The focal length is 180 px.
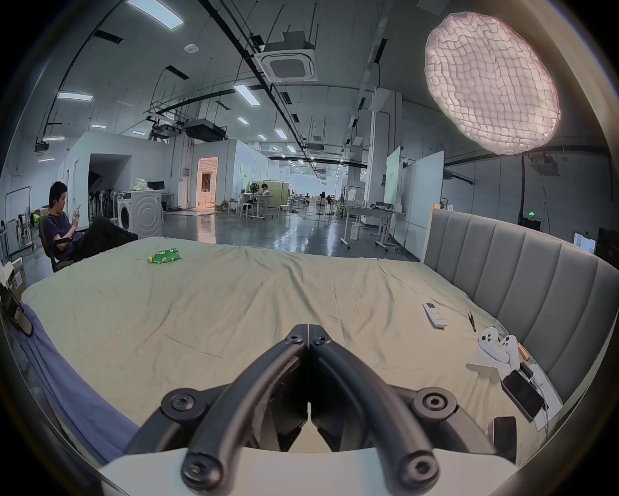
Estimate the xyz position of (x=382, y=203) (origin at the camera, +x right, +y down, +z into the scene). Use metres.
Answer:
(1.465, -0.895, 3.418)

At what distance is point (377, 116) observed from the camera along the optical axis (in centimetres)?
476.8

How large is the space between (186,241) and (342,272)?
39.64 inches

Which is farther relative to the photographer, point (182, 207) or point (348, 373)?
point (182, 207)

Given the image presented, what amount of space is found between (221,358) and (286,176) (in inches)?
293.21

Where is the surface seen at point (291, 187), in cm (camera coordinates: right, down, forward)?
(-72.4, -237.6, 692.8)

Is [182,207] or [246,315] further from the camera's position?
[182,207]

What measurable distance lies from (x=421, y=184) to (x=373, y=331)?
3.166 metres

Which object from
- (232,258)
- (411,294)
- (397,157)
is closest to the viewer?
(411,294)

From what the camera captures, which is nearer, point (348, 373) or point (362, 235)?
point (348, 373)

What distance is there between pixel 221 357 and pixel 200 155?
26.934 ft

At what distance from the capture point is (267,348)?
13.87 inches

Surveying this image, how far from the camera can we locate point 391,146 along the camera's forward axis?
4.994 m

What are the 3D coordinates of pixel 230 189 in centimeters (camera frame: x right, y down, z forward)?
(-302.1, -226.2, 636.1)

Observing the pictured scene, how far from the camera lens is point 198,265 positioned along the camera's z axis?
2.346 ft

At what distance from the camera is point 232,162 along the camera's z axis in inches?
242.70

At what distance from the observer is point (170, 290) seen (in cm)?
48.7

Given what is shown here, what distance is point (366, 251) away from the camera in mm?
3050

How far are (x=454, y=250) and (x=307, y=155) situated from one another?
7.298 meters

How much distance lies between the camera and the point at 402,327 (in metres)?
0.443

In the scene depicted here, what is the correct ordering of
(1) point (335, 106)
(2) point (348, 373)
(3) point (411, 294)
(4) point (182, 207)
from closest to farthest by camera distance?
(2) point (348, 373), (3) point (411, 294), (1) point (335, 106), (4) point (182, 207)

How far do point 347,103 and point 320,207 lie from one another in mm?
4158

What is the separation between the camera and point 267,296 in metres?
0.558
